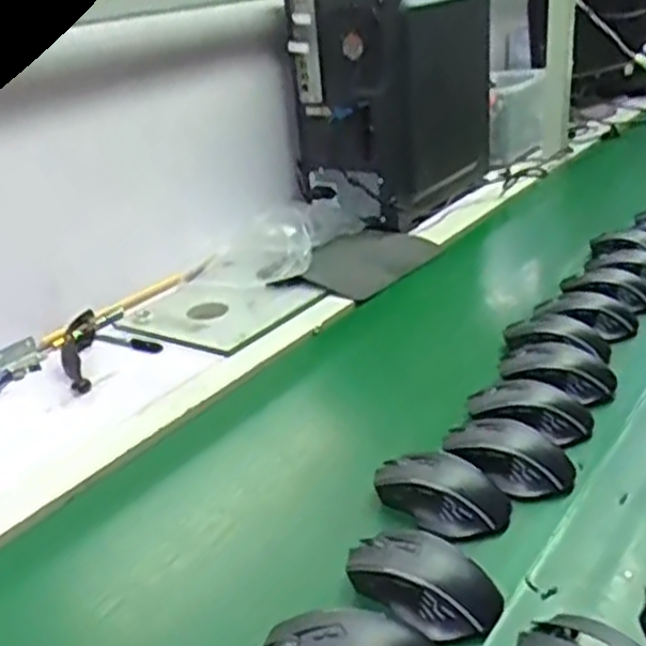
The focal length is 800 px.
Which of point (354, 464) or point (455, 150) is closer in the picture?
point (354, 464)

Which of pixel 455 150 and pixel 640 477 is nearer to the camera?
pixel 640 477

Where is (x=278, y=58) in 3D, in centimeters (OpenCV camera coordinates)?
(-6.7, -40.0, 122.8)

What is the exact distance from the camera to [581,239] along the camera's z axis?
1.750 m

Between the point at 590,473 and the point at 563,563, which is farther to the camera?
the point at 590,473

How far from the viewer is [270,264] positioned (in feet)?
3.773

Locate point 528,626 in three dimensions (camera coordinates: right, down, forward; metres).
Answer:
(0.138, 0.204, 0.525)

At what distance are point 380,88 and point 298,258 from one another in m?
0.275

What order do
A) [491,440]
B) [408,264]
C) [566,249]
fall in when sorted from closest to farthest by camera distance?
[491,440] < [408,264] < [566,249]

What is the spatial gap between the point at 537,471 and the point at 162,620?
1.092ft

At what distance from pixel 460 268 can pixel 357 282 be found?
0.552 feet

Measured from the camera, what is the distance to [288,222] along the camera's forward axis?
3.858 feet

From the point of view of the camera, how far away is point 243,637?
612mm

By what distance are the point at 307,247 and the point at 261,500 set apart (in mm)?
531

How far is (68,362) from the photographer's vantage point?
0.927 meters

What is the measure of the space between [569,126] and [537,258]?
11.27 inches

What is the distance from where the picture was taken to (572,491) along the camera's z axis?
2.241 feet

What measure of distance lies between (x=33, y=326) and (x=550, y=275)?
3.329 ft

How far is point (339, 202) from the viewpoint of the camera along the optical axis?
1.267m

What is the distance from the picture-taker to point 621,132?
1680 millimetres

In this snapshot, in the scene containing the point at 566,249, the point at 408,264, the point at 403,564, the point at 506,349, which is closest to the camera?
the point at 403,564

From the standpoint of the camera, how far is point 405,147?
122.7cm

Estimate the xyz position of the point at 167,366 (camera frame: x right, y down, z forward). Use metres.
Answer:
(-0.182, 0.051, 0.933)
